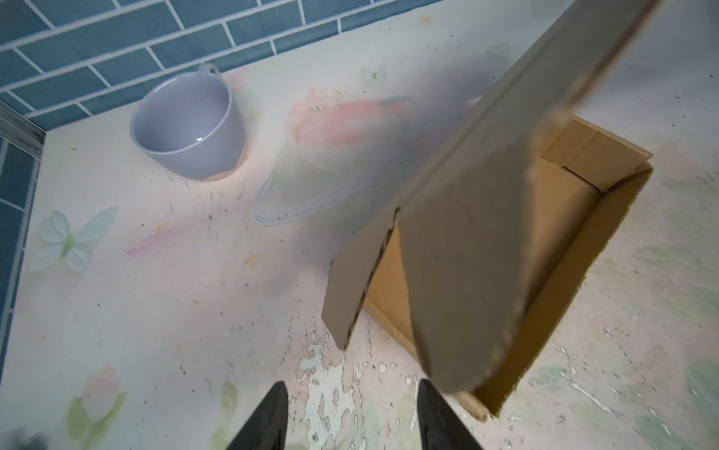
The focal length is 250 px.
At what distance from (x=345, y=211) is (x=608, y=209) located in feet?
0.892

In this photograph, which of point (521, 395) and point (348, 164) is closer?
point (521, 395)

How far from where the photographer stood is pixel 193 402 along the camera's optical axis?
0.245m

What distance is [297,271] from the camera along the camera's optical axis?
0.938 ft

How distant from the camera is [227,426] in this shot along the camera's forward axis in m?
0.235

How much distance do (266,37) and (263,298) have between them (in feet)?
1.373

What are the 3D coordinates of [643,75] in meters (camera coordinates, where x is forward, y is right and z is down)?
(0.358, 0.414, -0.220)

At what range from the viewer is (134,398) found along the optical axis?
25.0 centimetres

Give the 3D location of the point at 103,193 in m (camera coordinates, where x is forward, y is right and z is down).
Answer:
(0.352, -0.345, -0.063)

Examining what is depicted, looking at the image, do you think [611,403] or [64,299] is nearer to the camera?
[611,403]

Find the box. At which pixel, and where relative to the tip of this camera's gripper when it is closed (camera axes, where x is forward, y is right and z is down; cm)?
[564,242], offset (17.9, 23.2, -4.9)

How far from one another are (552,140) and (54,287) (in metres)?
0.607

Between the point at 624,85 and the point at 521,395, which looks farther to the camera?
the point at 624,85

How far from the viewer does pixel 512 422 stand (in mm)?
220

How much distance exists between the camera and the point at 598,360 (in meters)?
0.234

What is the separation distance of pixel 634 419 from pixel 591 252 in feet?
0.447

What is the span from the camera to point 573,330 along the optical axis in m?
0.244

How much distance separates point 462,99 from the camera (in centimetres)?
36.4
